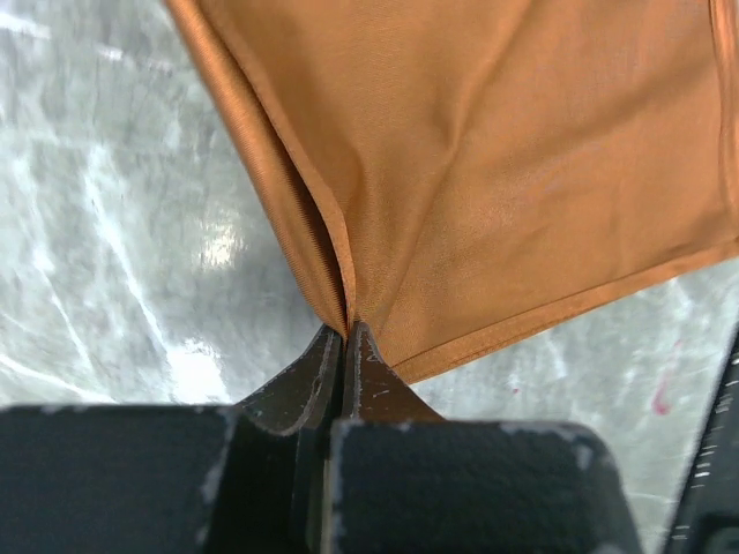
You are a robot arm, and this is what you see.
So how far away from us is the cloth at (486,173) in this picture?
About 191 mm.
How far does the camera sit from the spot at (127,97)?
About 167 mm.
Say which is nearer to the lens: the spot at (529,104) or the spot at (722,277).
The spot at (529,104).
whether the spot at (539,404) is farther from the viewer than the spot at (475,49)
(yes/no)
Yes.
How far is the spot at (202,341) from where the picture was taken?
About 186 mm.
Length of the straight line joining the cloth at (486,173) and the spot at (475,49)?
About 50 mm.
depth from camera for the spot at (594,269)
About 210 mm.
